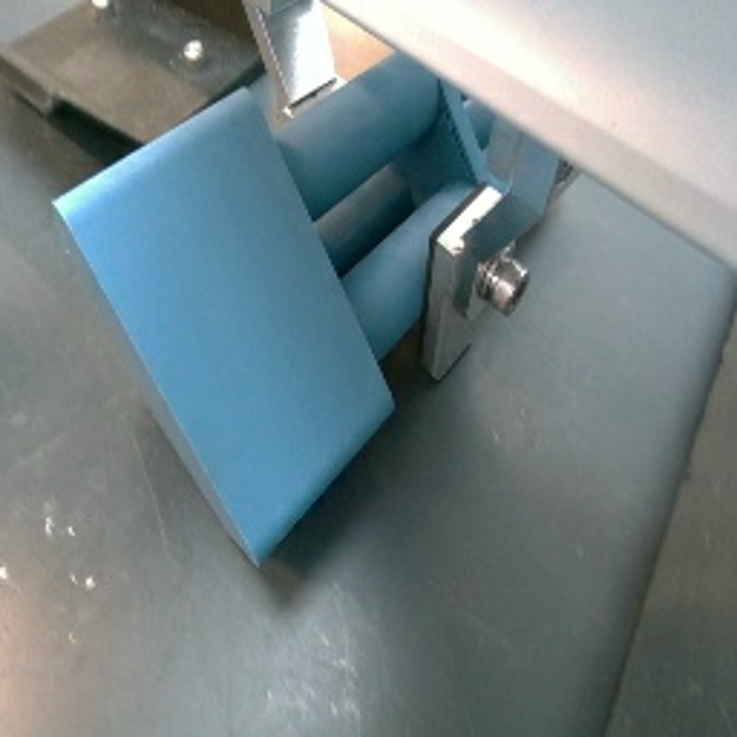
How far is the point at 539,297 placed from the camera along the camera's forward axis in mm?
150

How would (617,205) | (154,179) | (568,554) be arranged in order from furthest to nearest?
(617,205)
(568,554)
(154,179)

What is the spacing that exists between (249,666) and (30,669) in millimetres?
53

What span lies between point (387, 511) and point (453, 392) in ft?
0.113

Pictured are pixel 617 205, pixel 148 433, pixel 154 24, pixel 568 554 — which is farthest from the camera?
pixel 154 24

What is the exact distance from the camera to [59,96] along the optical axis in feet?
0.499

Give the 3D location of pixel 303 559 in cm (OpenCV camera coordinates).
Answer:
(-1.4, 3.7, 11.5)

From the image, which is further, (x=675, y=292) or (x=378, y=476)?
(x=675, y=292)

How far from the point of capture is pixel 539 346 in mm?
141

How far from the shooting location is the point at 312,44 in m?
0.139

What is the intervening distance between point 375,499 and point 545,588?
0.148 ft

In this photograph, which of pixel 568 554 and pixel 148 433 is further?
pixel 148 433

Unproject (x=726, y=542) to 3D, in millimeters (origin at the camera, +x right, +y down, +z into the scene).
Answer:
(78, 28, 95)

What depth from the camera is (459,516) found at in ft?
0.388

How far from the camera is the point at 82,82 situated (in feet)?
0.690

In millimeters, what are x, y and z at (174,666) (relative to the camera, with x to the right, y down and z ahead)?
(-44, 53, 105)

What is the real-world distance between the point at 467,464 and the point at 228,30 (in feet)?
0.664

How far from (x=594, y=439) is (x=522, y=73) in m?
0.088

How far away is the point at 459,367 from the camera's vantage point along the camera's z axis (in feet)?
0.456

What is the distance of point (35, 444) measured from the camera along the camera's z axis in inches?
5.24

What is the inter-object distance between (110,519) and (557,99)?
5.02 inches

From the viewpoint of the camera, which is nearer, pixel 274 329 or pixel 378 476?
pixel 274 329

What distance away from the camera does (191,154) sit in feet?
0.313
